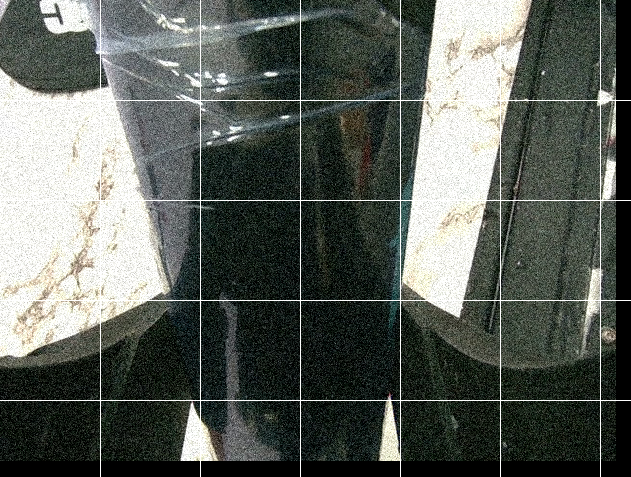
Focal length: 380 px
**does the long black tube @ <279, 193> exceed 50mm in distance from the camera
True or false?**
true

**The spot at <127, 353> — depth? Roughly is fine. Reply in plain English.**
The depth of the spot at <127, 353> is 73mm.

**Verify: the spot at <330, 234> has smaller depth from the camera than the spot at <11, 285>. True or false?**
true

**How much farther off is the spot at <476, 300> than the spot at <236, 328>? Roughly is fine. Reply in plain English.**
Relative to the spot at <236, 328>, the spot at <476, 300> is further back by 217mm.

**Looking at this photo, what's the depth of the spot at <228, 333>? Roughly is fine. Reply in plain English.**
Measured from the camera, the spot at <228, 333> is 89mm away.

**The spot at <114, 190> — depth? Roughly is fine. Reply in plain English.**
The distance from the camera to the spot at <114, 190> is 422mm.

